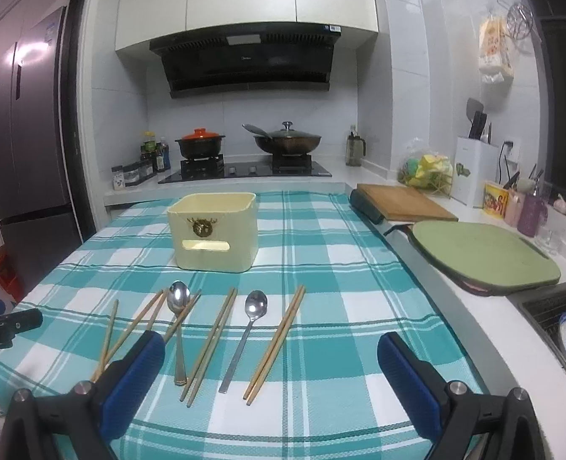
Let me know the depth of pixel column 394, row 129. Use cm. 95.3
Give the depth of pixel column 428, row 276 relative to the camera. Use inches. 15.2
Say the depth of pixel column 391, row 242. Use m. 0.547
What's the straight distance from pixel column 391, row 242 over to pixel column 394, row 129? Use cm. 64.4
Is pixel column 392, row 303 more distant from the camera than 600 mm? No
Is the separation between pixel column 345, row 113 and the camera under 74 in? Yes
